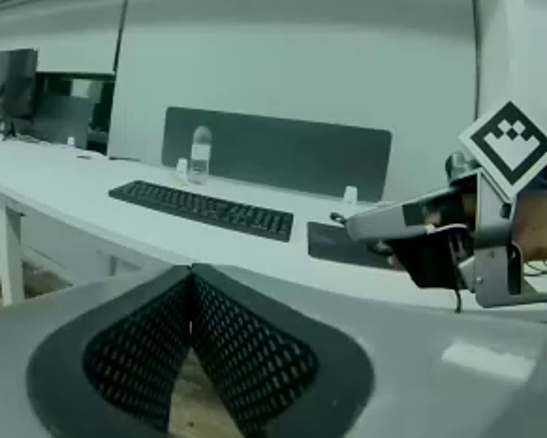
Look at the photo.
**What's the distance from my viewpoint to the point @ (196, 284)? Measure in cm. Leave out the unit.**
10.7

**For the log: distance between point (27, 234) and point (100, 267)? Measure in cm. Leave out the unit.**
63.0

**Which one is more in the foreground, the keyboard @ (200, 209) or point (49, 147)?**
keyboard @ (200, 209)

**Tell me the distance from the camera to point (297, 12). Measure in cm. Leave out the unit.**
103.6

**Estimate the camera's range to point (213, 145). Measure in cm. Leave out the unit.**
97.6

**I'm trying to tell which is farther from the camera, point (429, 209) or point (143, 230).**
point (143, 230)

**What's the camera depth reading for point (27, 234)? Measure in cm. Leave out the unit.**
135.7

**From the camera, how far is point (100, 267)? Measure in cm. Leave out the unit.**
127.4

